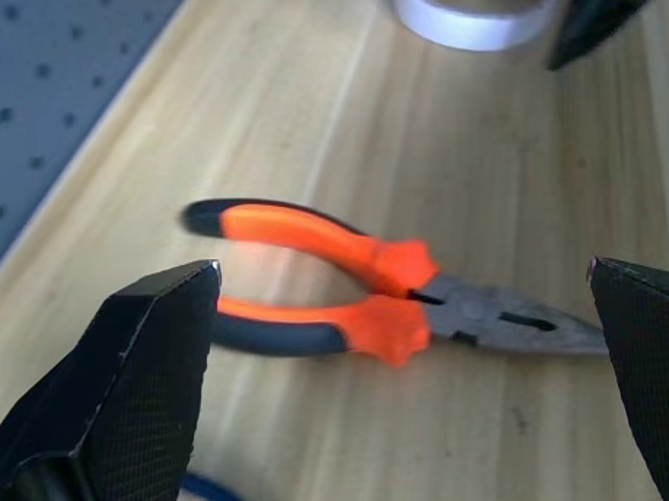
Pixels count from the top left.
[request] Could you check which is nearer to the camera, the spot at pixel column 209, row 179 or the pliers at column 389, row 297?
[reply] the pliers at column 389, row 297
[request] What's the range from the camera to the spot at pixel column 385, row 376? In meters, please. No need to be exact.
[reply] 0.18 m
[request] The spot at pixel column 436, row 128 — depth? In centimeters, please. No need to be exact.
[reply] 24 cm
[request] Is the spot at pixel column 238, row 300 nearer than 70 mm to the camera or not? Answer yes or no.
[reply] no
